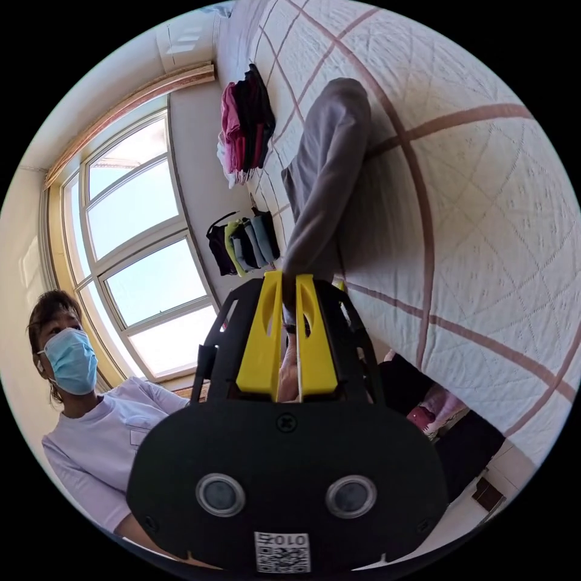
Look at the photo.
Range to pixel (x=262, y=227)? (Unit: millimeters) 768 mm
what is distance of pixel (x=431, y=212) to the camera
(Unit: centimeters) 11.5 cm
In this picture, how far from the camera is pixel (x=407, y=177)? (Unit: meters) 0.120 m
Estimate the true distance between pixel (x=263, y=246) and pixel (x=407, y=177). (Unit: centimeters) 73.7 cm
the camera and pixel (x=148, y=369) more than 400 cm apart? Nope
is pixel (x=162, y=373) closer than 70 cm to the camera Nope
